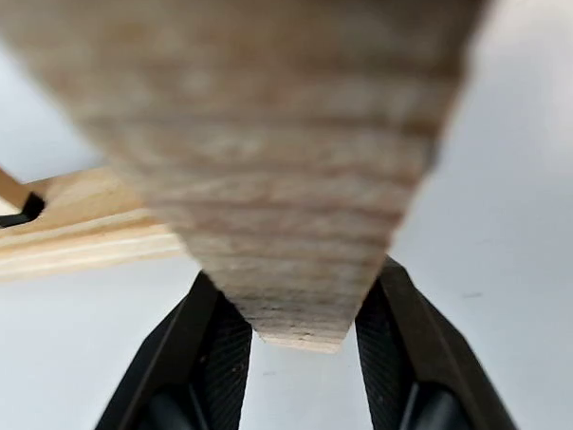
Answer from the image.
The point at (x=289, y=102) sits 3 centimetres from the camera.
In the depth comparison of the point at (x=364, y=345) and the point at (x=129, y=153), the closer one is the point at (x=129, y=153).
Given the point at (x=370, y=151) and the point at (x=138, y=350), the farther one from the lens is the point at (x=138, y=350).
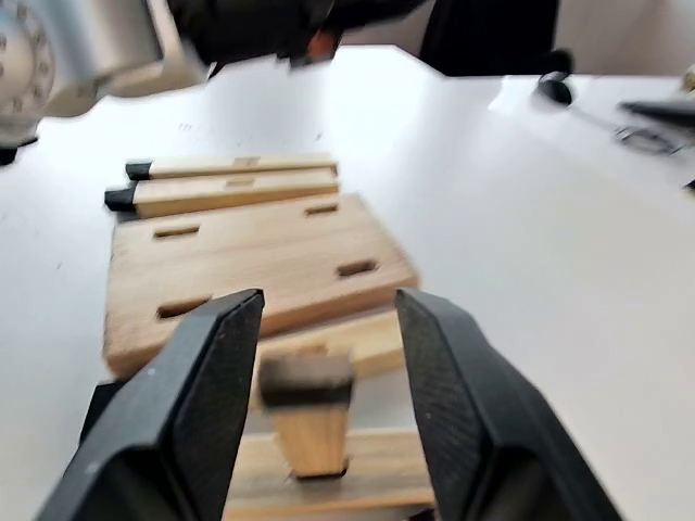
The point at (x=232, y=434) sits 8 centimetres from the camera.
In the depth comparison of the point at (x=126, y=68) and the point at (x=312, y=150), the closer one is the point at (x=126, y=68).
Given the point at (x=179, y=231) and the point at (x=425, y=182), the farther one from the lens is the point at (x=425, y=182).
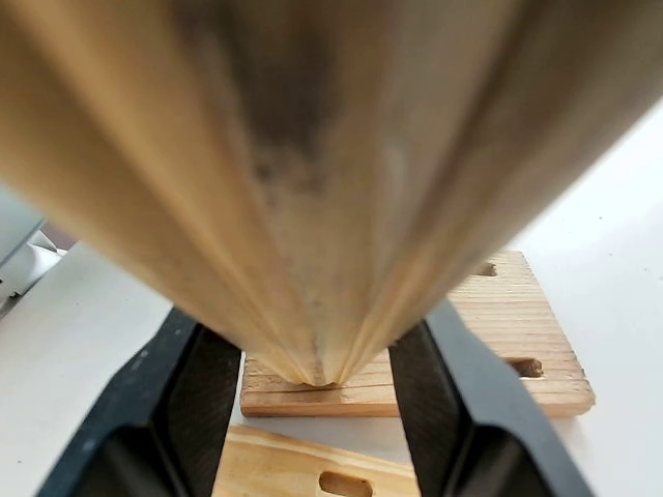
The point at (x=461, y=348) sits 6 centimetres from the camera.
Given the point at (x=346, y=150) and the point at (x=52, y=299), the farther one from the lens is the point at (x=52, y=299).
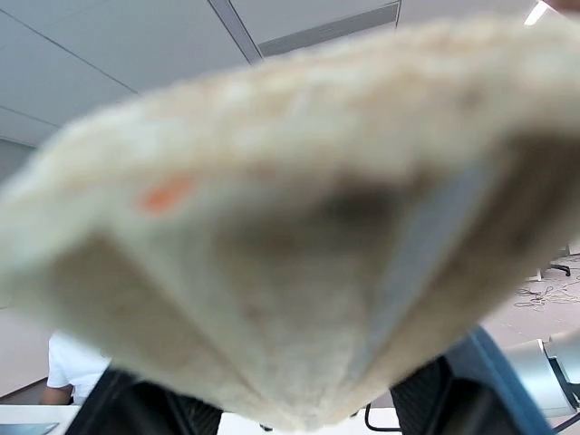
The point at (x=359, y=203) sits 5 centimetres from the camera.
